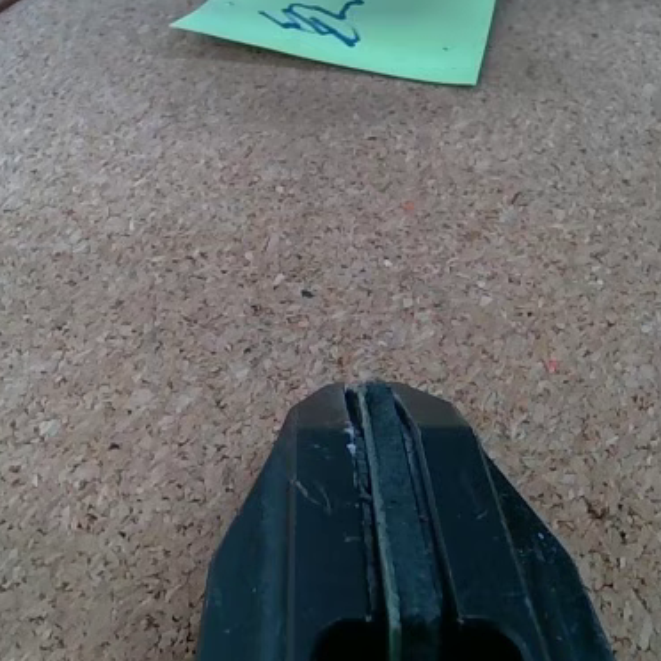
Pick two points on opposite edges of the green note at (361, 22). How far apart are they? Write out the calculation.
True size ≈ 8.2 cm
Edges: (176, 22), (489, 22)
Size in the image = 489 - 176 = 313 px
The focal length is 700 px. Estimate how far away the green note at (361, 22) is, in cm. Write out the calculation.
Distance from the camera = focal length × true size / size in the image = 700 × 8.2 / 313 = 18.3 cm
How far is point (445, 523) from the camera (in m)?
0.067
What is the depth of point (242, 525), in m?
0.076
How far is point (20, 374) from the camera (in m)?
0.119
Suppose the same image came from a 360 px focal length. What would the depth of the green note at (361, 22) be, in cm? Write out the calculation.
Distance from the camera = focal length × true size / size in the image = 360 × 8.2 / 313 = 9.4 cm
